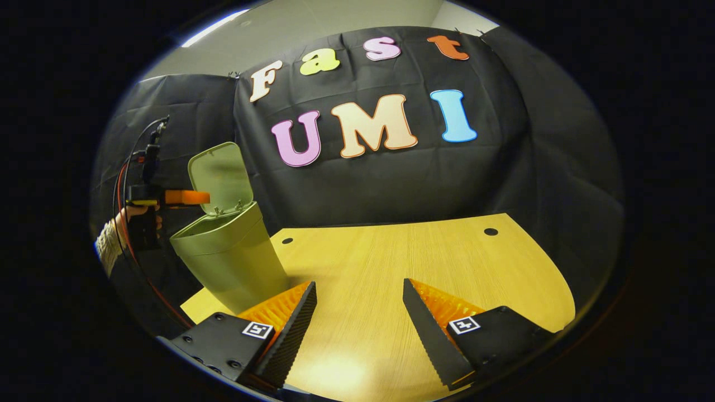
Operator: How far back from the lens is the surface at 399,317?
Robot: 12.5 inches
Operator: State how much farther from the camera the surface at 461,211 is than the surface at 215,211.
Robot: 13.2 inches
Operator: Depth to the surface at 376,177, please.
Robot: 30.6 inches
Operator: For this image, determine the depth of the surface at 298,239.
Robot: 30.0 inches
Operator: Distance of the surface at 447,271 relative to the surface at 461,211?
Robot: 17.2 inches
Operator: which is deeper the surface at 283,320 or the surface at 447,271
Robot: the surface at 447,271
